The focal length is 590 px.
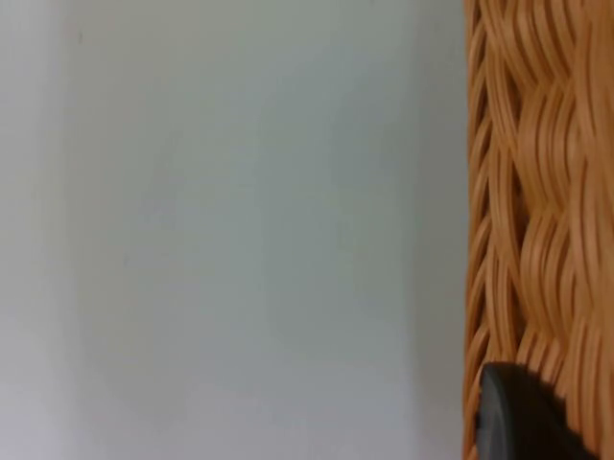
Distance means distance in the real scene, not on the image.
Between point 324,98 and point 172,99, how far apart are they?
80 mm

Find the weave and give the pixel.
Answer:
(537, 191)

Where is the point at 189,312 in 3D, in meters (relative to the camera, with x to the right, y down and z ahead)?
(-0.057, 0.034, 0.278)

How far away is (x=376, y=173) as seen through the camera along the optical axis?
0.319 metres

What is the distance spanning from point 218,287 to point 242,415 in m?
0.061

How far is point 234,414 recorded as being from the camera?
0.279 metres

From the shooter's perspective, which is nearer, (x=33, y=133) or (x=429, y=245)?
(x=33, y=133)

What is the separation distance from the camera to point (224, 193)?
29.0 centimetres

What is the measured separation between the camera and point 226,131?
0.294 meters

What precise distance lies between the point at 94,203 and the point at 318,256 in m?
0.110

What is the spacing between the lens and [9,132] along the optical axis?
261mm

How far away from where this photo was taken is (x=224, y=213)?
0.947ft

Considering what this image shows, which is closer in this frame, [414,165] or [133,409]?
[133,409]

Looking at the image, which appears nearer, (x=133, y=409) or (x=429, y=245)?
(x=133, y=409)

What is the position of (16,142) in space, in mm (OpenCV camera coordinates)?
(-129, -43, 262)

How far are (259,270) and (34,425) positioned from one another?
0.118m

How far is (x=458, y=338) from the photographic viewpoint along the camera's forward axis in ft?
1.063

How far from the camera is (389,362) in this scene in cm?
30.9
